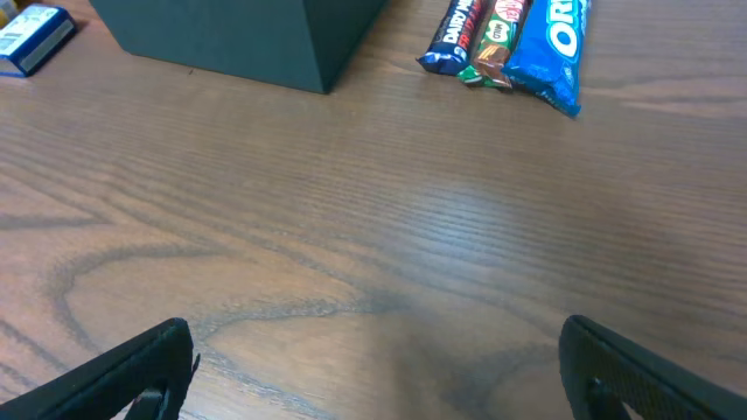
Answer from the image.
With sorted(objs, key=lambda o: -o.x), would the small blue box @ (40, 29) appear after or before a detection at the image's centre column? Format: JSON
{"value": "after"}
Where would the small blue box @ (40, 29) land, bottom or top, once the image is given a quarter-turn clockwise? Format: JSON
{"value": "top"}
